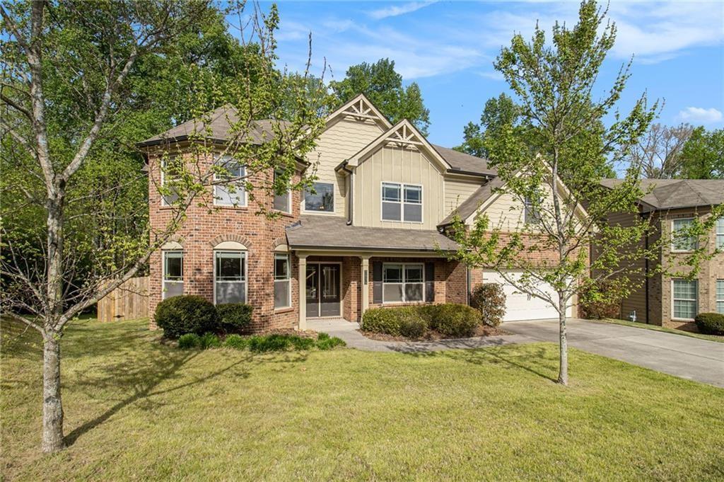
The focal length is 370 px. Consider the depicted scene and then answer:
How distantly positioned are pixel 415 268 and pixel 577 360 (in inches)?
275

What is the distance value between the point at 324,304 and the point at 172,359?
270 inches

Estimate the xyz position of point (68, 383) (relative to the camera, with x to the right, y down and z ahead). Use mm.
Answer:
(-5756, 2784, 7184)

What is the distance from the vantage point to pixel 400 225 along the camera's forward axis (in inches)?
612

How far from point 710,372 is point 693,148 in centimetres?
3437

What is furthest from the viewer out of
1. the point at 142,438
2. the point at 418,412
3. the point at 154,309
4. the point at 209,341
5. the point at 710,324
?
the point at 710,324

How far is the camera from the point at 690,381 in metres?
7.98

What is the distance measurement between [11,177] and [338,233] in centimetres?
923

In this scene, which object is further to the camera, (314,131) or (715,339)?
(715,339)

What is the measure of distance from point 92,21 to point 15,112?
2.39m

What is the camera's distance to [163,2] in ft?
18.1

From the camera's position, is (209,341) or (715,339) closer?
(209,341)

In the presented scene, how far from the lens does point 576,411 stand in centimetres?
627

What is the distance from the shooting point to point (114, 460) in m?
4.52

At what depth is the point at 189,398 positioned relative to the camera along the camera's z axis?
21.4ft

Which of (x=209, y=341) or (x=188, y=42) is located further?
(x=188, y=42)

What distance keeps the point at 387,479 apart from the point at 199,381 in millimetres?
4801

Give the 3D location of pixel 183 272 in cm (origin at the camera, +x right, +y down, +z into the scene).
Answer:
(-572, 102, 1174)

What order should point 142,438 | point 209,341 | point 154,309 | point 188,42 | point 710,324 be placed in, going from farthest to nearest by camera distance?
1. point 188,42
2. point 710,324
3. point 154,309
4. point 209,341
5. point 142,438

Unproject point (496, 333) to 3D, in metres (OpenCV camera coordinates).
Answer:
(4.82, 3.31, 13.12)

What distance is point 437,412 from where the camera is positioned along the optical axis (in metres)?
6.09

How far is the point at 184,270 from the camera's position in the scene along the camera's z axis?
11.6 meters

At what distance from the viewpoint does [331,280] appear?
50.5 ft
